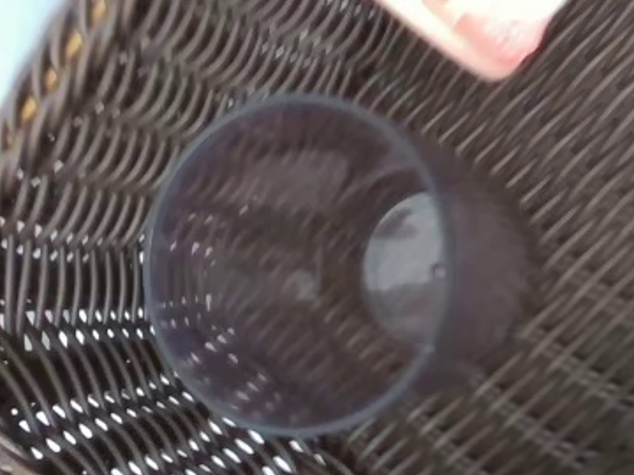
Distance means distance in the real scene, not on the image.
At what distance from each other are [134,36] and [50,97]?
0.023 meters

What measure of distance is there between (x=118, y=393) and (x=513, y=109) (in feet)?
0.418

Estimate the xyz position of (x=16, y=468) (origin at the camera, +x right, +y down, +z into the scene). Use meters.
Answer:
(-0.070, 0.054, 0.247)

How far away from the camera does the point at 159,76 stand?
0.252 metres

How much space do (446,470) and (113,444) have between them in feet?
0.299

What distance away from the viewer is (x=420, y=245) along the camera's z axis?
0.292 meters

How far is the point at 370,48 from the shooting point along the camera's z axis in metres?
0.292

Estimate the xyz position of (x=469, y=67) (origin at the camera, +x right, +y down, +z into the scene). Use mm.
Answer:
(38, -42, 266)

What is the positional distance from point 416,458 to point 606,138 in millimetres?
100

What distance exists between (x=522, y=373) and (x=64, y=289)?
4.79 inches

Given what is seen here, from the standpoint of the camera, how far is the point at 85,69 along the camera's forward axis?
234 millimetres

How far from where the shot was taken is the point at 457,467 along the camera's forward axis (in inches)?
11.52

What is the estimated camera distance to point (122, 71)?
24.5cm

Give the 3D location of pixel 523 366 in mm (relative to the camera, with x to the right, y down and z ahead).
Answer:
(54, 34, 284)

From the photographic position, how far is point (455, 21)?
251 millimetres

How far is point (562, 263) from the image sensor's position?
0.279 metres

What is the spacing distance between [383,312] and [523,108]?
6.7 centimetres

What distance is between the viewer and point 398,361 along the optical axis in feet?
0.964
